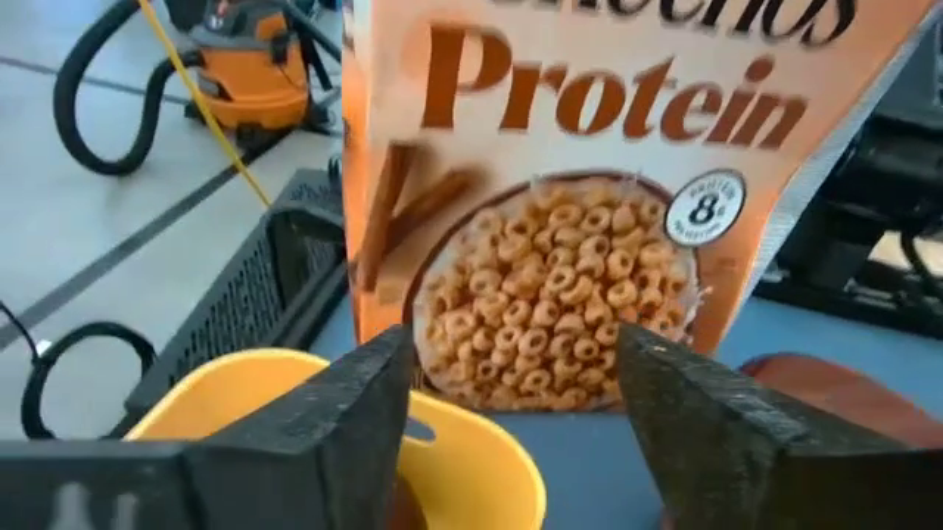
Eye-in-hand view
The tray at x=227, y=390 is the target. How far do I shift sideways and vertically to align (inches)? Roughly is fine.
4 inches to the left and 2 inches down
